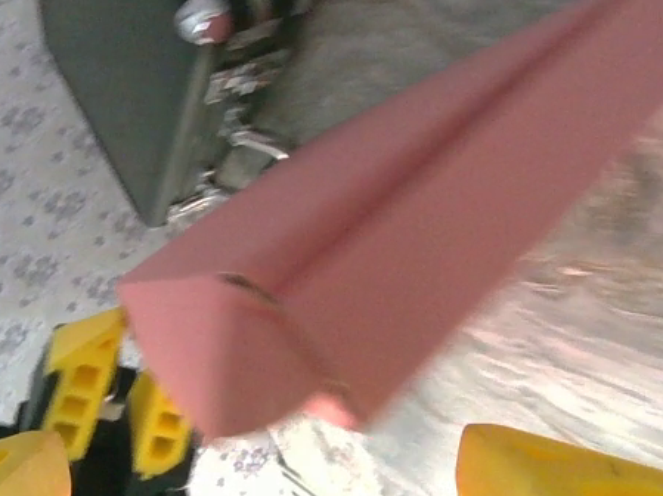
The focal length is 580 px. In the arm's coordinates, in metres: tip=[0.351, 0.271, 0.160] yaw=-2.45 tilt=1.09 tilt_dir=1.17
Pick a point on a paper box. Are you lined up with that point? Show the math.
Paper box: at (418, 222)
Spot straight below the gripper: (337, 410)
Error right in the picture: about -0.015 m, ignoring height (the point only appears right of the landing spot because of the viewpoint)
Error up in the picture: about 0.020 m
Picture right, in the arm's axes = (cos(yaw), sin(yaw)) = (cos(-2.45), sin(-2.45)) = (-0.770, -0.638)
Picture up, in the arm's axes = (-sin(yaw), cos(yaw)) = (0.638, -0.770)
Move = error right * picture right + error up * picture up = -0.015 * (-0.770, -0.638) + 0.020 * (0.638, -0.770) = (0.024, -0.006) m
Goal = tip + move = (0.351, 0.271) + (0.024, -0.006) = (0.375, 0.265) m
Distance to move = sqrt(0.024^2 + (-0.006)^2) = 0.025 m
Lined up (within 0.02 m)? 0.025 >= 0.02, so no
